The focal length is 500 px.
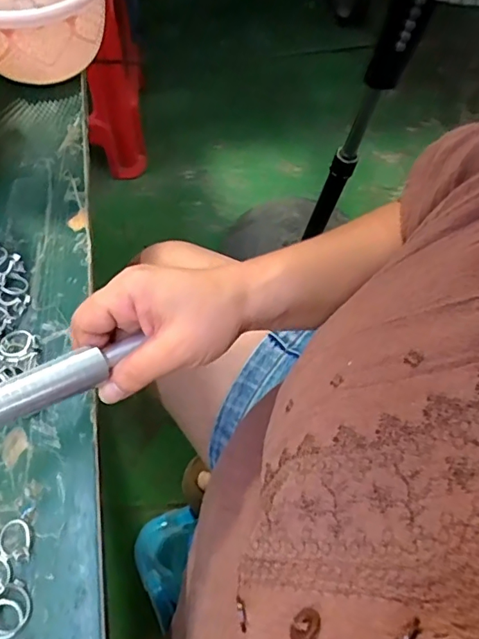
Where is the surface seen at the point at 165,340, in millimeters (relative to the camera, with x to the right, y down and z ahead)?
(-41, 11, 279)

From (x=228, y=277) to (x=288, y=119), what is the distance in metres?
1.359

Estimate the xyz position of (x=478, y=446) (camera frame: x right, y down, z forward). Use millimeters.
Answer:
(80, 42, 178)

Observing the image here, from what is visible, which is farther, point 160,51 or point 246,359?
point 160,51

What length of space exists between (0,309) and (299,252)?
20.4 centimetres

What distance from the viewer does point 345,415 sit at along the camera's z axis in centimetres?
21.3

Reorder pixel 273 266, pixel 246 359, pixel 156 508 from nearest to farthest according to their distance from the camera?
pixel 273 266 < pixel 246 359 < pixel 156 508

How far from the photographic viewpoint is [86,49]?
0.406 metres

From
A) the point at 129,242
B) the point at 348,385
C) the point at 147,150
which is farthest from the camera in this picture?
the point at 147,150

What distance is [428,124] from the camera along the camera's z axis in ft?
5.073

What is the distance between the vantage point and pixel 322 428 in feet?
0.716

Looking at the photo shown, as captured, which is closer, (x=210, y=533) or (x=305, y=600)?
(x=305, y=600)

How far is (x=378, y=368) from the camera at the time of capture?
21.3 cm

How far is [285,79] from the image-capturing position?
136.7cm

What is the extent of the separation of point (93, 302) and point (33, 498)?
0.122 meters

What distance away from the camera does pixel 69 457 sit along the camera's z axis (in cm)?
31.1

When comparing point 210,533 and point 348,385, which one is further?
point 210,533

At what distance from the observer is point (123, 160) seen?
1.261 m

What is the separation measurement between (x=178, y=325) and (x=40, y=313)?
4.96 inches

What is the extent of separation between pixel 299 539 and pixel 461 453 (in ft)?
0.238

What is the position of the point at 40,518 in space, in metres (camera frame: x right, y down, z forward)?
(-0.116, 0.115, 0.296)

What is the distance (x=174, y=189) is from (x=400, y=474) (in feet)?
4.035

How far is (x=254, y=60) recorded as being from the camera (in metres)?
1.335
